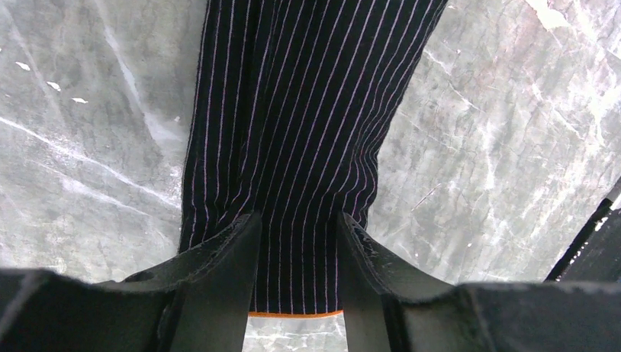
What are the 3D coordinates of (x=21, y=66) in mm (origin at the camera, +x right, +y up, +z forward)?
(-104, 39, 117)

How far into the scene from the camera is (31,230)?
0.458ft

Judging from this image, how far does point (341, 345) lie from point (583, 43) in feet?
0.710

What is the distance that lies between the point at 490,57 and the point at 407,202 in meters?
0.082

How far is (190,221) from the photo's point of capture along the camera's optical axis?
0.149 m

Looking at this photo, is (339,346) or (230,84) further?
(339,346)

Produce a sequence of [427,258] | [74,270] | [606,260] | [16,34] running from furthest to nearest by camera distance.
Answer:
[606,260], [427,258], [74,270], [16,34]

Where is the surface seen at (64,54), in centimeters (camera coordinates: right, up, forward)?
(-8.9, 4.4, 11.9)

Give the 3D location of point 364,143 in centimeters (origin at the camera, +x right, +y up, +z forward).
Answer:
(2.4, 1.4, 14.9)

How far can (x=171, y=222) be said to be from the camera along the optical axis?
152 mm

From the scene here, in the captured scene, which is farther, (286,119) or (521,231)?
(521,231)

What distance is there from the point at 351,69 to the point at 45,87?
11.5cm

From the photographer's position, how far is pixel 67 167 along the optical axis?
13.3 cm

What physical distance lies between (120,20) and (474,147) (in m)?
0.171

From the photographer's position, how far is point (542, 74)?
0.167m

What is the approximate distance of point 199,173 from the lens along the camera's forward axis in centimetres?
14.0

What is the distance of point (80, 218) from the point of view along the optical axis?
0.466ft

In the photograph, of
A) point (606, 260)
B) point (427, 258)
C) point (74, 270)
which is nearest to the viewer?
point (74, 270)

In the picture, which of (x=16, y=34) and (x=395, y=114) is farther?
(x=395, y=114)

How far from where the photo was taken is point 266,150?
14.2 centimetres

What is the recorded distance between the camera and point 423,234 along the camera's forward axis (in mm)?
189

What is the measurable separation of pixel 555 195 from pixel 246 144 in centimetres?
19.1

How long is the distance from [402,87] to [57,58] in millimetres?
136
